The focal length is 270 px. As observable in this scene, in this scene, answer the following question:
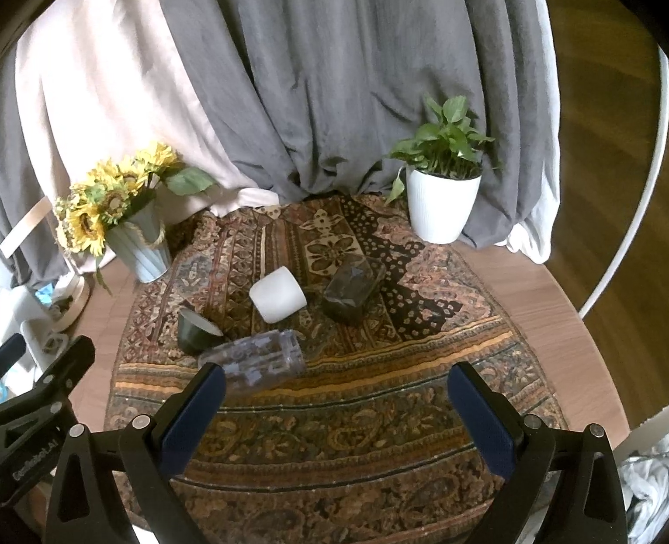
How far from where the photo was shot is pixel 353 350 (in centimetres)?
34.8

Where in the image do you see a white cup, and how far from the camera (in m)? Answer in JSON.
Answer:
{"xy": [278, 300], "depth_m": 0.362}

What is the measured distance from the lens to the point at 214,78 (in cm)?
34.9

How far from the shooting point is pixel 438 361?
1.058 ft

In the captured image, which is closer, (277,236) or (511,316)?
(511,316)

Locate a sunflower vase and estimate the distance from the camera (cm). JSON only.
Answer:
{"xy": [142, 245], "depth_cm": 42.6}

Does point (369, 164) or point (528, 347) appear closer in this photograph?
point (528, 347)

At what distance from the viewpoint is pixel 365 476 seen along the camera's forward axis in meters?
0.226

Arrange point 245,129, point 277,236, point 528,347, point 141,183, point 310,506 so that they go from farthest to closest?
1. point 277,236
2. point 245,129
3. point 141,183
4. point 528,347
5. point 310,506

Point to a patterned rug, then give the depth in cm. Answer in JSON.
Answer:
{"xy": [332, 424], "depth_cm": 27.5}

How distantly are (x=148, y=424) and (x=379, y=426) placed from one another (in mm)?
270

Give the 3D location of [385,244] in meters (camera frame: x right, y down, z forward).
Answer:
(0.098, -0.053, 0.509)

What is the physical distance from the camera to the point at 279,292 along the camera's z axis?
362mm

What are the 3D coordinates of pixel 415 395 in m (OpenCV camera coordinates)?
(0.099, 0.148, 0.292)

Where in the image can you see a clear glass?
(256, 357)

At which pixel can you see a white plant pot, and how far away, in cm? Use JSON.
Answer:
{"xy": [441, 205], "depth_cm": 43.0}

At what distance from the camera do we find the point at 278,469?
9.24 inches

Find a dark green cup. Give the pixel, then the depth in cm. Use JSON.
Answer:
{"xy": [195, 331], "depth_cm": 32.2}

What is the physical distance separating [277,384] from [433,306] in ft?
0.832

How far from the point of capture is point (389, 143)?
527 millimetres

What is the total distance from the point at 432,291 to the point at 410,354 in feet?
0.411

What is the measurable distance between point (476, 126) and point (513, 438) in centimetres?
49.8

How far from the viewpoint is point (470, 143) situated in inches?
15.69
